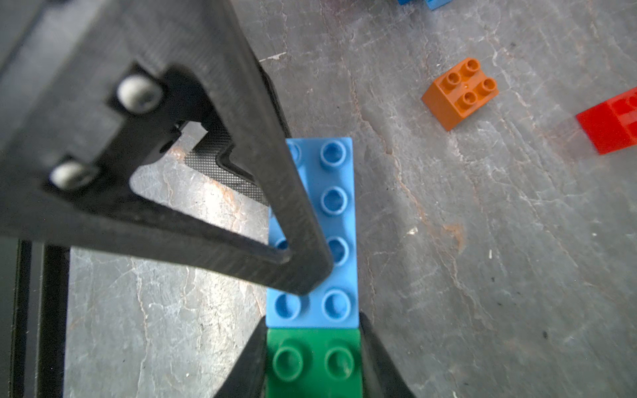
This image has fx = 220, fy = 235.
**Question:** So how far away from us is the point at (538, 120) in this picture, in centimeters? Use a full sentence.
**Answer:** The point at (538, 120) appears at a camera distance of 16.5 centimetres.

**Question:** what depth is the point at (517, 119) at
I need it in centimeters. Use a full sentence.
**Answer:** The point at (517, 119) sits 16.6 centimetres from the camera.

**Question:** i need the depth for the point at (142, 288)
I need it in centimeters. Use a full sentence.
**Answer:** In camera coordinates, the point at (142, 288) has a depth of 15.3 centimetres.

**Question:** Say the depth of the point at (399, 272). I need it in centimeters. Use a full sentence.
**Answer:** Relative to the camera, the point at (399, 272) sits at a depth of 15.0 centimetres.

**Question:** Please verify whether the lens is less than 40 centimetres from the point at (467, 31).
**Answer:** Yes

